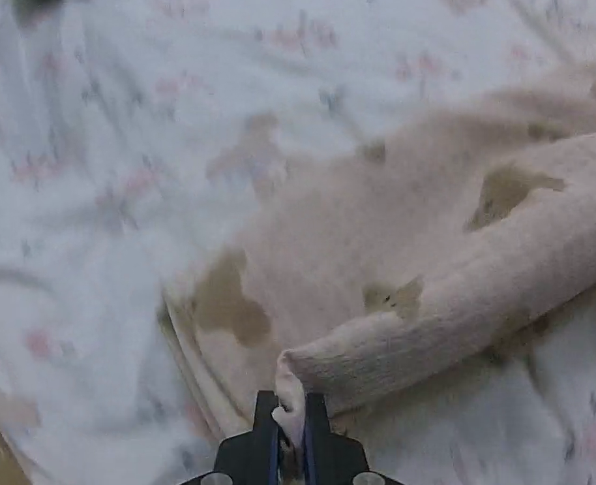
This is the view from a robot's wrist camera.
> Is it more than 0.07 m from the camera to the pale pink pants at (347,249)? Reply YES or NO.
YES
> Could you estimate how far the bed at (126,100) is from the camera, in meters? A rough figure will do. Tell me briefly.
Along the camera's viewing axis, the bed at (126,100) is 0.24 m out.
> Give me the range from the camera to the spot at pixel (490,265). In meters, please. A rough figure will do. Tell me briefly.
Along the camera's viewing axis, the spot at pixel (490,265) is 0.13 m out.
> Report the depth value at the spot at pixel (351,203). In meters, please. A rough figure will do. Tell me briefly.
In this image, the depth of the spot at pixel (351,203) is roughly 0.18 m.
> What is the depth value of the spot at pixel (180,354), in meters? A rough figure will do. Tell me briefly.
The spot at pixel (180,354) sits 0.17 m from the camera.
